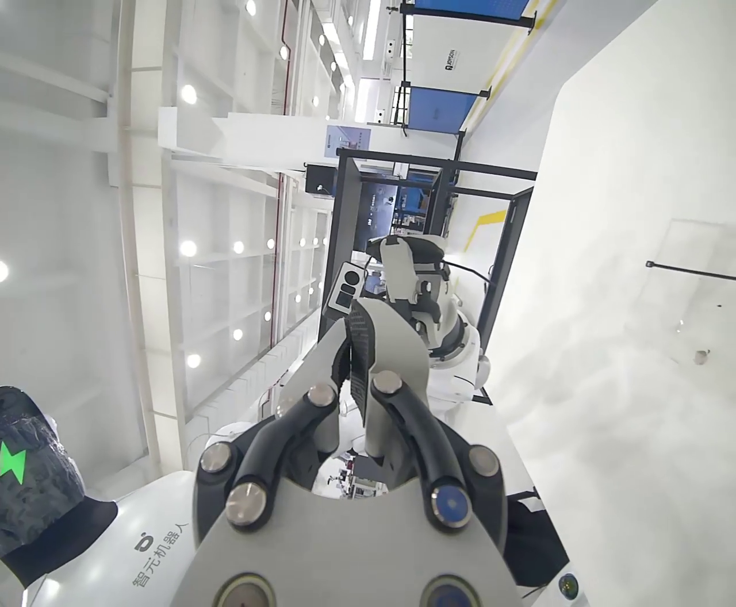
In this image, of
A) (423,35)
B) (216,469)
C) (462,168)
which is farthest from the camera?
(423,35)

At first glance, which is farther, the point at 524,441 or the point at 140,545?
the point at 524,441

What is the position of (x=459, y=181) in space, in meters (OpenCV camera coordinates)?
(1.363, -1.628, 3.790)

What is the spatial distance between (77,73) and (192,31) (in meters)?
1.356

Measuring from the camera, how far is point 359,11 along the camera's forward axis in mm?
4796

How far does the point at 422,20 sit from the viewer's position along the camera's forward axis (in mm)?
2533

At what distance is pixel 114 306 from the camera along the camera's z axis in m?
2.680

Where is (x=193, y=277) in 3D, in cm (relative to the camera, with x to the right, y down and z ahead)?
(-203.0, -26.0, 335.8)

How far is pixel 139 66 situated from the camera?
2290 millimetres

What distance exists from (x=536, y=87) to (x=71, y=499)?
3223mm

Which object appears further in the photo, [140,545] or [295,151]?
[295,151]

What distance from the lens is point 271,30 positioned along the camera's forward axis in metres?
3.802

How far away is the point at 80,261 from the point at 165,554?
10.202ft

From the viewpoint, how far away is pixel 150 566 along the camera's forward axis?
275 mm

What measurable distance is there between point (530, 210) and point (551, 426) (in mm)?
389

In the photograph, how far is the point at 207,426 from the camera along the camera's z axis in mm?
3651

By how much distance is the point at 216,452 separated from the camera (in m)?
0.074

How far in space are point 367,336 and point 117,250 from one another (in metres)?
3.516

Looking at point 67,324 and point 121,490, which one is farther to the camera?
point 121,490

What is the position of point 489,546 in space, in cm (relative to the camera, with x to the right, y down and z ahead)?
(2.6, 4.9, 5.3)

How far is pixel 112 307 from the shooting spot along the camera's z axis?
8.767ft

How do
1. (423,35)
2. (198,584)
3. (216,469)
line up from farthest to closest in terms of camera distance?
(423,35) → (216,469) → (198,584)

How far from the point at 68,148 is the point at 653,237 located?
3462mm
